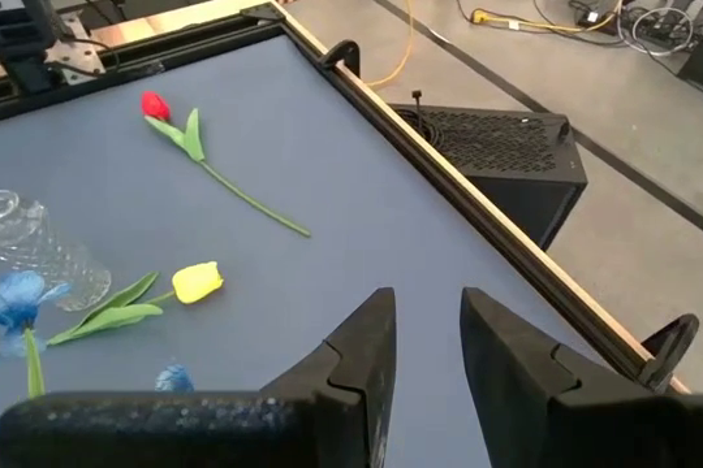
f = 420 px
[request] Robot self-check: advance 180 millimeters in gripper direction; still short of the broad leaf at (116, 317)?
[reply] Yes.
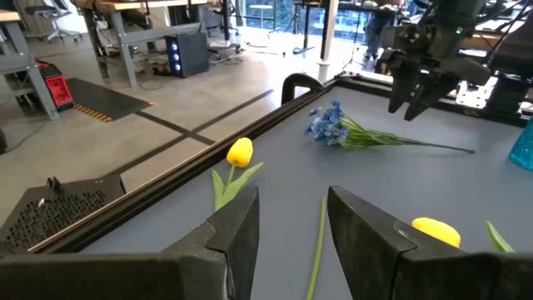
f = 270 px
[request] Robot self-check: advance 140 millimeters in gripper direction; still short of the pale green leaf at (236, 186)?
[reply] Yes.
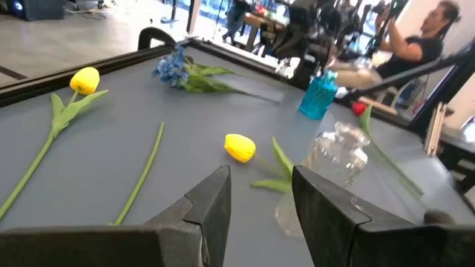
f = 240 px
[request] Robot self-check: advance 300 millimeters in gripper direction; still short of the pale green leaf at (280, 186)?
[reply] No.
